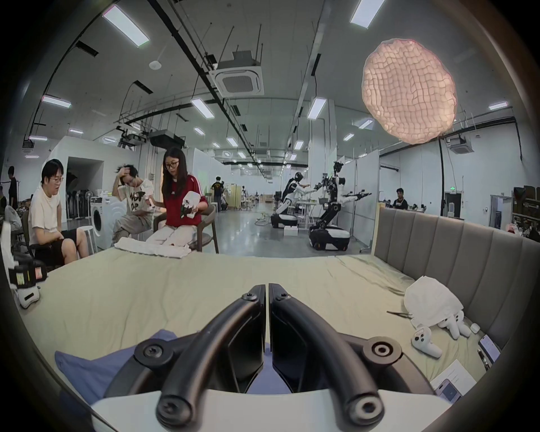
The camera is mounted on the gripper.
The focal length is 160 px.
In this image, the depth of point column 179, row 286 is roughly 2 ft.
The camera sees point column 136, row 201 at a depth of 4 ft.
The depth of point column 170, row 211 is 4 ft.
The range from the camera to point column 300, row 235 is 11 ft.
